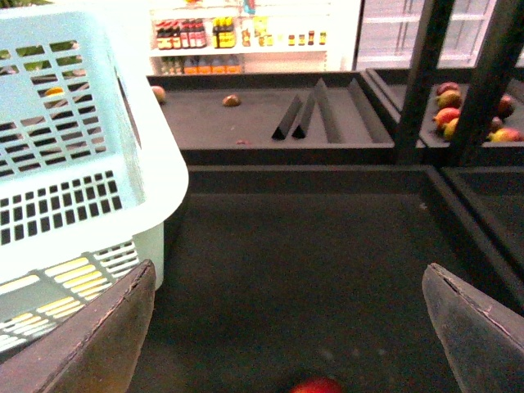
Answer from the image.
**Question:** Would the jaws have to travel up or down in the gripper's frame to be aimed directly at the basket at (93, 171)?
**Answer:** down

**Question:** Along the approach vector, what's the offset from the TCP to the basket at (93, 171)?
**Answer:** approx. 306 mm

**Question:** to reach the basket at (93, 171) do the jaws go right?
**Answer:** nope

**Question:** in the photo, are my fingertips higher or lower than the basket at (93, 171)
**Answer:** lower

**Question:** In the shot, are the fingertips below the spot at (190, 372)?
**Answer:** nope

